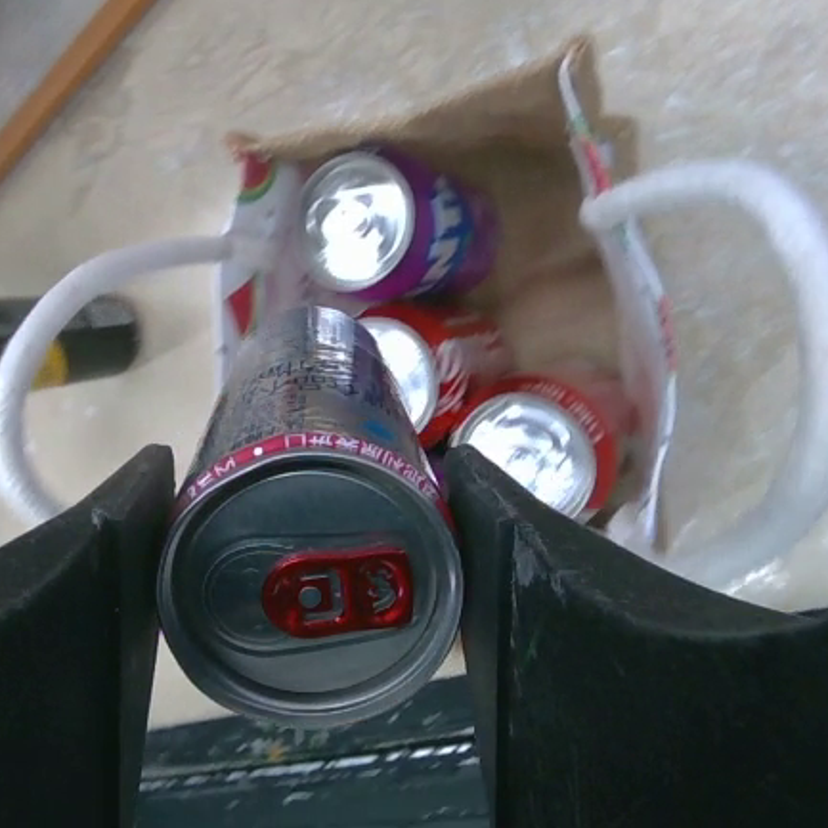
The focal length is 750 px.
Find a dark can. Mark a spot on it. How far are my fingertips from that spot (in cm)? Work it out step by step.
Where the fingertips would meet: at (312, 461), depth: about 15.0 cm
Dark can: at (312, 580), depth: about 11.9 cm
Forward = object depth - fingertip depth = 11.9 - 15.0 = -3.1 cm
Right of the fingertips: about 0.0 cm
Down from the fingertips: about 1.6 cm
Straight-line distance = sqrt(forward^2 + right^2 + down^2) = sqrt((-3.1)^2 + 0.0^2 + 1.6^2) = 3.5 cm
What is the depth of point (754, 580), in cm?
35.6
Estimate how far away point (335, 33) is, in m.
0.423
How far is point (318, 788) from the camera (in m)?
0.480
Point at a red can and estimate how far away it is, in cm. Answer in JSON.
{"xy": [440, 352], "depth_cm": 30.0}
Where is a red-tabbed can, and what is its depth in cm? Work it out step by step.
Location: (555, 429)
Edge pixels: (478, 391), (619, 462)
Size in pixels = sqrt((619 - 478)^2 + (462 - 391)^2) = 158 px
Actual size: about 5.8 cm
Distance from the camera = focal length * actual size / size in pixels = 750 * 5.8 / 158 = 27.5 cm
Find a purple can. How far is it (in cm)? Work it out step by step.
Location: (392, 228)
Edge pixels: (399, 152), (399, 297)
Size in pixels = 297 - 152 = 145 px
Actual size: about 5.8 cm
Distance from the camera = focal length * actual size / size in pixels = 750 * 5.8 / 145 = 30.0 cm
